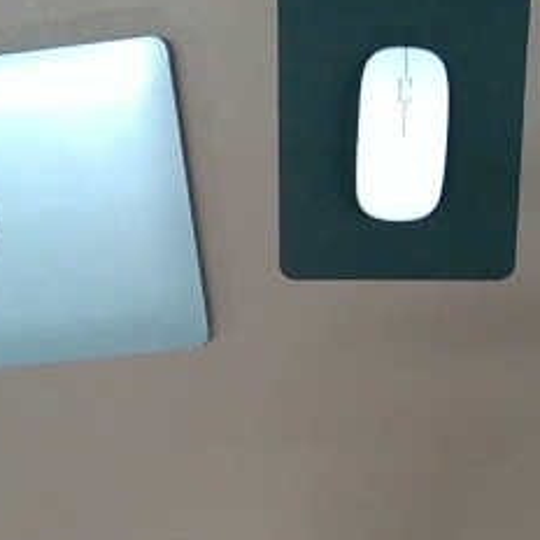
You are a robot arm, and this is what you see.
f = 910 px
Question: From the image, estimate how long the mouse really is. No need to be exact.
Answer: I'd guess 113 millimetres.

Question: Would you say the mouse is wider than 100 millimetres? Answer yes or no.
Answer: No

Question: How much distance separates the camera from the mouse? No need to be exact.
Answer: About 581 millimetres.

